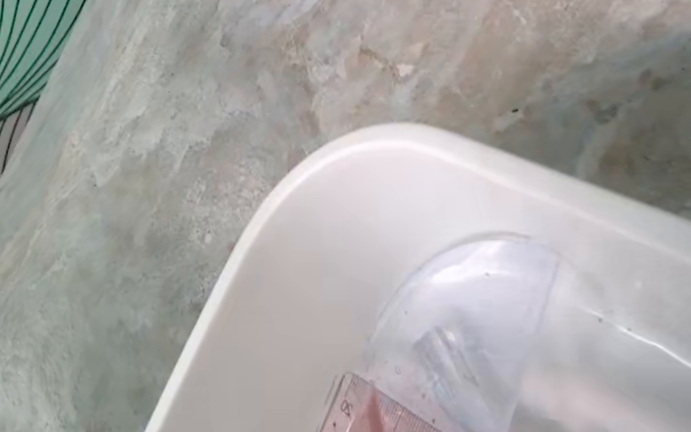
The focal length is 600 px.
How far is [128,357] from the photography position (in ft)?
0.97

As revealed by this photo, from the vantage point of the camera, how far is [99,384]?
1.015 ft

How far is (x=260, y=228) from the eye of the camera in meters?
0.16

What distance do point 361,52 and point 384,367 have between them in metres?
0.12

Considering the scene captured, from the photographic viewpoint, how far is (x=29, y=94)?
0.56 meters

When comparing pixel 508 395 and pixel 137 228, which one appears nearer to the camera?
pixel 508 395

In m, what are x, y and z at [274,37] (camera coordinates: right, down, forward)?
(-0.033, -0.079, 0.280)

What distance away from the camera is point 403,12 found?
22.7 cm

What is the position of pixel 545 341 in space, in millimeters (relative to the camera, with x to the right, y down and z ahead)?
(50, 29, 152)

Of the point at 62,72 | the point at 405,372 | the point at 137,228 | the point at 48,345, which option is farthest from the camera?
the point at 62,72

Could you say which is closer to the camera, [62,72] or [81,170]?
[81,170]

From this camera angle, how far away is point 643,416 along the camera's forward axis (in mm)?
136

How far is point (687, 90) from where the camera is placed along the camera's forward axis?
152 mm

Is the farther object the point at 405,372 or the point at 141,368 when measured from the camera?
the point at 141,368

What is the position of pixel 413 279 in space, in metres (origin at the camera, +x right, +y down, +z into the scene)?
(0.020, 0.017, 0.177)

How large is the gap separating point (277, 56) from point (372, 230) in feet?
0.45

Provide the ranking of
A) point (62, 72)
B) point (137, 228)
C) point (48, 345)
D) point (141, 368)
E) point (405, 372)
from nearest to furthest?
point (405, 372), point (141, 368), point (137, 228), point (48, 345), point (62, 72)

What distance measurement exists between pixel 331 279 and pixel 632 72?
9.9cm

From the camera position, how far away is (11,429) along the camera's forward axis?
370 millimetres

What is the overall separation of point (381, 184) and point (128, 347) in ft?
0.66

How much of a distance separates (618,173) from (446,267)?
5.1cm

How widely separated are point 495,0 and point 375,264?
0.09 m

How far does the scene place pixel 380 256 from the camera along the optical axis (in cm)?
17.2
